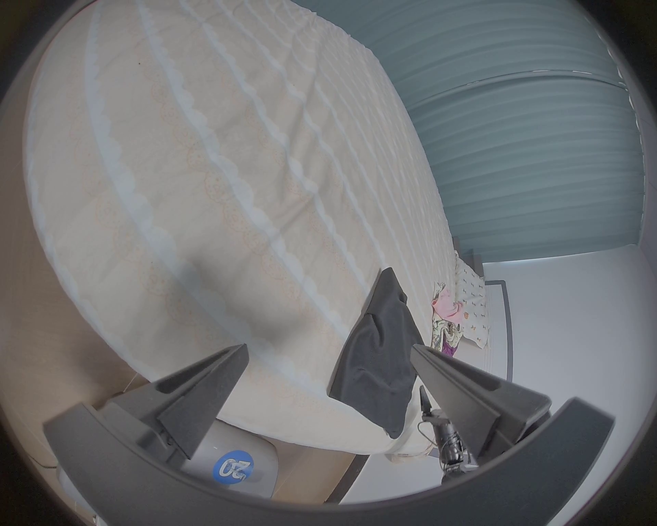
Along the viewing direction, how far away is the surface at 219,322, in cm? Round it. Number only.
11
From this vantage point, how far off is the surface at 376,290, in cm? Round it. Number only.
26
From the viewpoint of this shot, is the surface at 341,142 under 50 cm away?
Yes
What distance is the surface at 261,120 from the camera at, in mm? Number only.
144
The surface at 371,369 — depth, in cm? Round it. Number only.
22
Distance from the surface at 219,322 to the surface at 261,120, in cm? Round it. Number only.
19
